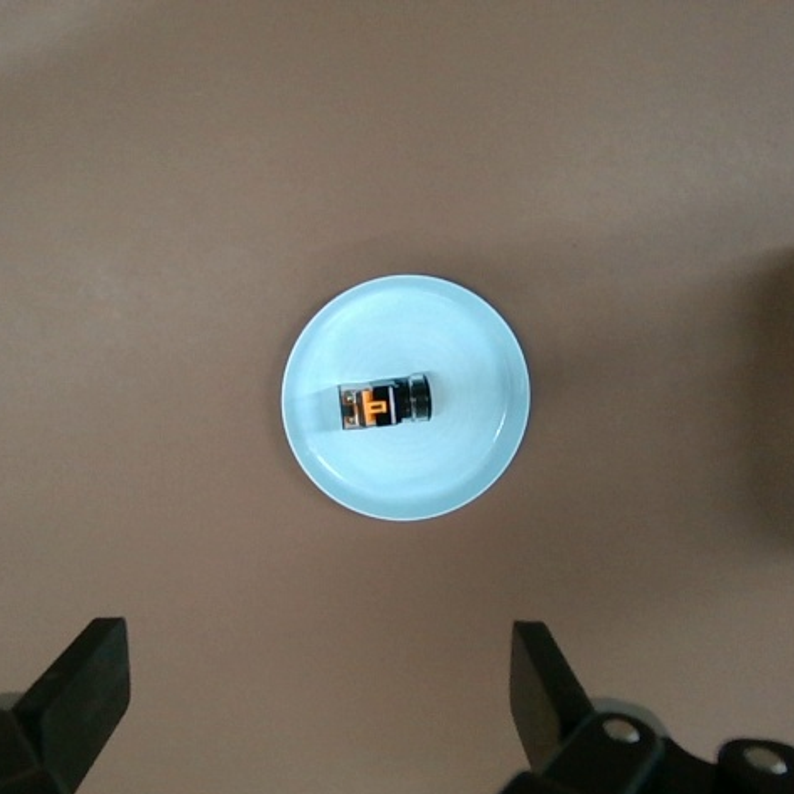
Find a plate. Give the pixel, then the depth in m.
(407,479), 0.510 m
How far away along the pointing direction is the switch from the gripper fingertips? Tell me briefly.
Approx. 0.305 m.
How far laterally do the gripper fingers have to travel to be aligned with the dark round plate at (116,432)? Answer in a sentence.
This photo doesn't show any dark round plate.
